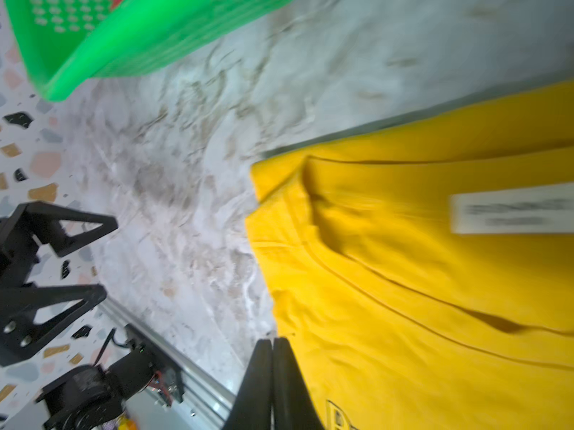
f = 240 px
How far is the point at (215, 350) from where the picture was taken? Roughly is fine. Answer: about 31 cm
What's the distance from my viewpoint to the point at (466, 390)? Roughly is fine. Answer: about 13 cm
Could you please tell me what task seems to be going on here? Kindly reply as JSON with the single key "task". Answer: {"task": "handling a yellow cloth item, possibly to fold it or move it"}
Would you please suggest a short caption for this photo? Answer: Yellow fabric on a marbled tabletop
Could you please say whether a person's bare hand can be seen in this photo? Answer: No, none is visible.
